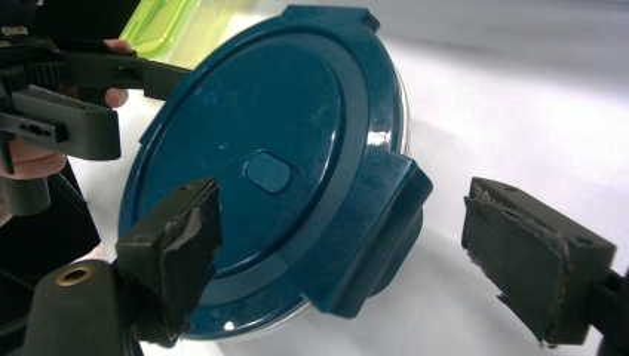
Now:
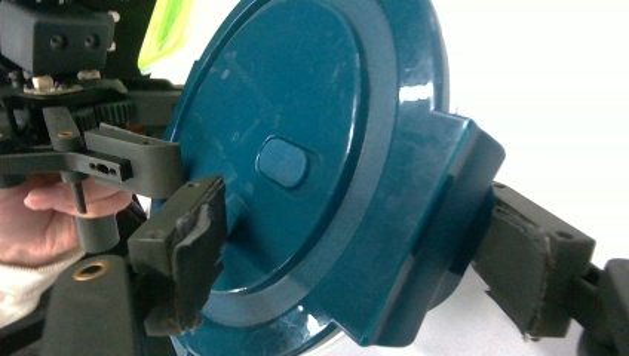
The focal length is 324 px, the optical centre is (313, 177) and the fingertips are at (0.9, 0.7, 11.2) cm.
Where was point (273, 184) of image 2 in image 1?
[258, 189]
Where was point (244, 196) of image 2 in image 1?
[229, 195]
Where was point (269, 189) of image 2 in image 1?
[254, 192]
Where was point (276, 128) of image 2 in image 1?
[265, 144]
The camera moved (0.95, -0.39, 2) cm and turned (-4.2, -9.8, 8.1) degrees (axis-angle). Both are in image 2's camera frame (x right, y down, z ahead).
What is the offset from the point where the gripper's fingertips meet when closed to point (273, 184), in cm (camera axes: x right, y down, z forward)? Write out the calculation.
Match in image 1: (258, 189)
Lens distortion: small
Without the rotation = (258, 189) rotated by (4.2, 9.8, -8.1) degrees = (314, 169)
Parallax in x = 314 − 273 = 41 px
Pixels from centre = 314 − 313 = 1 px
Depth = (focal length × move right − pixels from centre × move ahead) ÷ parallax = (324 × 0.95 − 1 × 2) ÷ 41 = (307.8 − 2) ÷ 41 = 305.8 ÷ 41 = 7.5 cm
Right of the camera = (x − centre x) × depth ÷ focal length = (273 − 313) × 7.5 ÷ 324 = -0.9 cm
Down from the camera = (y − centre y) × depth ÷ focal length = (184 − 177) × 7.5 ÷ 324 = 0.2 cm
Offset = (right, down, depth) − fingertips = (-0.9, 0.2, 7.5) − (0.9, 0.7, 11.2) = (-1.8, -0.5, -3.7) cm
If I closed now, would that point be between the fingertips? maybe
